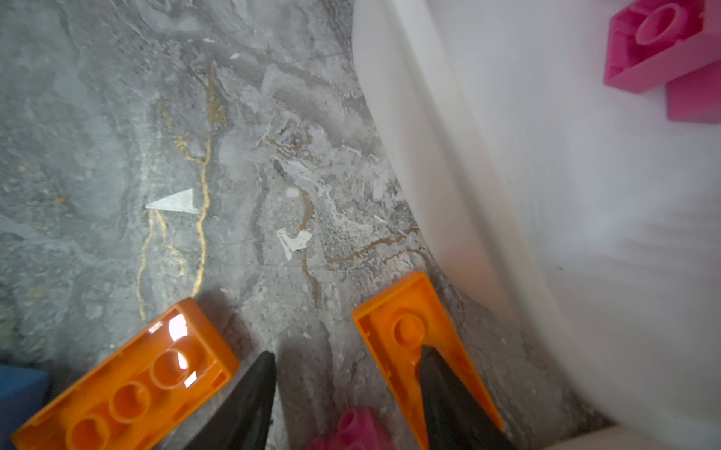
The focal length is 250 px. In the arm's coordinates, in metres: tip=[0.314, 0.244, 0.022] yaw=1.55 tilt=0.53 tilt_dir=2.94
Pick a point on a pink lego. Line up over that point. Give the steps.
Pink lego: at (361, 433)
Spot straight below the gripper: (337, 350)
Offset right in the picture ≈ 0.009 m
Offset up in the picture ≈ -0.025 m
Picture right, in the arm's axes = (cos(yaw), sin(yaw)) = (cos(1.55), sin(1.55)) = (0.021, 1.000)
Picture up, in the arm's axes = (-sin(yaw), cos(yaw)) = (-1.000, 0.021)
Move = offset right · picture right + offset up · picture up = 0.009 · (0.021, 1.000) + (-0.025) · (-1.000, 0.021) = (0.025, 0.008) m
Target = tip + move = (0.314, 0.244) + (0.025, 0.008) = (0.339, 0.252) m
Distance to move = √(0.025² + 0.008²) = 0.026 m
Lined up already (within 0.02 m)? 0.026 ≥ 0.02, so no
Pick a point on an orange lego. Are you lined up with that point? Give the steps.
Orange lego: at (146, 388)
Spot straight below the gripper: (337, 350)
Offset right in the picture ≈ -0.068 m
Offset up in the picture ≈ -0.004 m
Picture right, in the arm's axes = (cos(yaw), sin(yaw)) = (cos(1.55), sin(1.55)) = (0.021, 1.000)
Picture up, in the arm's axes = (-sin(yaw), cos(yaw)) = (-1.000, 0.021)
Move = offset right · picture right + offset up · picture up = -0.068 · (0.021, 1.000) + (-0.004) · (-1.000, 0.021) = (0.003, -0.068) m
Target = tip + move = (0.314, 0.244) + (0.003, -0.068) = (0.317, 0.176) m
Distance to move = √(0.003² + (-0.068)²) = 0.068 m
Lined up (within 0.02 m)? 0.068 ≥ 0.02, so no
